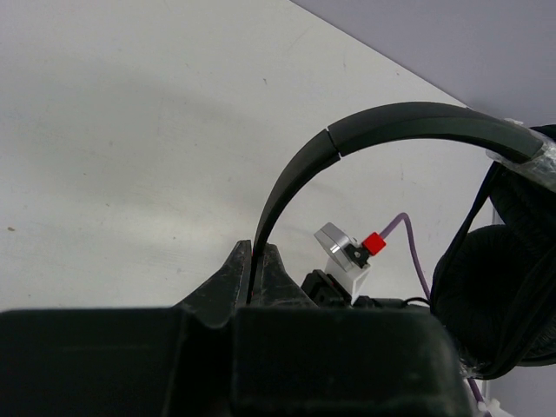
Q: Estimate the depth separation of the point at (354, 77) relative to the point at (106, 96). Answer in a sentence.
A: Depth-wise, the point at (354, 77) exceeds the point at (106, 96) by 7.2 in.
Q: how far behind the thin headband at (391, 126), depth-wise, is the point at (362, 265)? Answer in a sentence.
A: Along the optical axis, the point at (362, 265) is offset behind the thin headband at (391, 126) by 9.4 in.
Q: Say the depth of the point at (538, 285). Answer in a sentence.
A: From the viewpoint of this photo, the point at (538, 285) is 6.2 in away.
Q: How much farther off is the point at (539, 115) than the point at (120, 163)? Answer in a sentence.
A: Relative to the point at (120, 163), the point at (539, 115) is further back by 12.4 in.
Q: depth from camera for the point at (190, 124)
Answer in a sentence.
A: The camera sees the point at (190, 124) at a depth of 19.6 in.
